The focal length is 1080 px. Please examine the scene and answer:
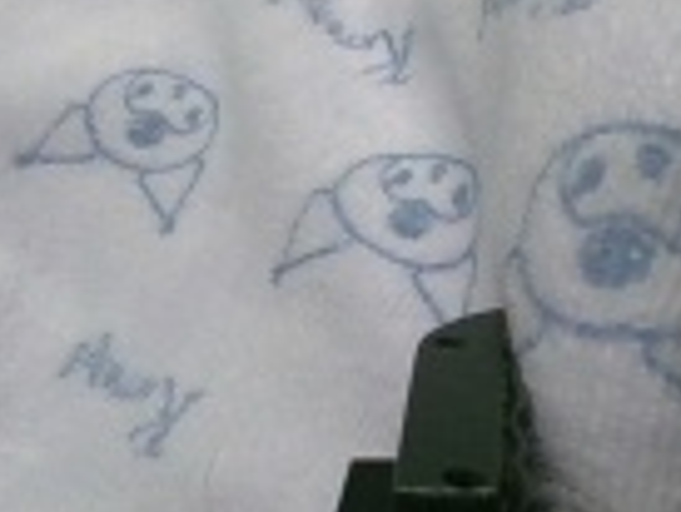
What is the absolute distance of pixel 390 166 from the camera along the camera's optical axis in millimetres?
131

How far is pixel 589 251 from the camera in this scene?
0.09 metres

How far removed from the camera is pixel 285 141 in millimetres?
142

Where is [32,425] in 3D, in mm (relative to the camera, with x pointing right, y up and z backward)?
(-33, -19, -124)

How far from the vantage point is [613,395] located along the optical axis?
0.280 feet

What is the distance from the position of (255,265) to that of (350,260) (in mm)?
13

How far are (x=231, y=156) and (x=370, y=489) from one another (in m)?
0.07

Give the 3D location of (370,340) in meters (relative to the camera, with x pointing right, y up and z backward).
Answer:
(0.003, -0.009, -0.112)

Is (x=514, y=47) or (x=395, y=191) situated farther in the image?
(x=395, y=191)

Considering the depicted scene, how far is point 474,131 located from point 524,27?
22 millimetres

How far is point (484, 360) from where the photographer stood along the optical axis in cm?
9.1

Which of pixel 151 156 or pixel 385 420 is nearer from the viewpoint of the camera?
pixel 385 420

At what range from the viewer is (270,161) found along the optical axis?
0.14 metres

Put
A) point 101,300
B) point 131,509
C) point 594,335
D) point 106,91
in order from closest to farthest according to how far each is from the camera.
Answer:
point 594,335 < point 131,509 < point 101,300 < point 106,91

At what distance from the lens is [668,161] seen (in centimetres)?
8.6

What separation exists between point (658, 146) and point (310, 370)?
4.4cm

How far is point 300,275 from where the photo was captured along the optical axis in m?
0.12

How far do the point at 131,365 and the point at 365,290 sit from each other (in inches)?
1.11

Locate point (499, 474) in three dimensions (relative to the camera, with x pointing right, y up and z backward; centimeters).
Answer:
(1.1, -1.5, -7.3)

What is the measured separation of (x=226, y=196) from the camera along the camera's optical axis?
14.1 centimetres

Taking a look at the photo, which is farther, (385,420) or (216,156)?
(216,156)

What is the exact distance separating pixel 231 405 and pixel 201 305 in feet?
0.06

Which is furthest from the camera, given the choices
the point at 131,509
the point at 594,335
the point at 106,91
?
the point at 106,91
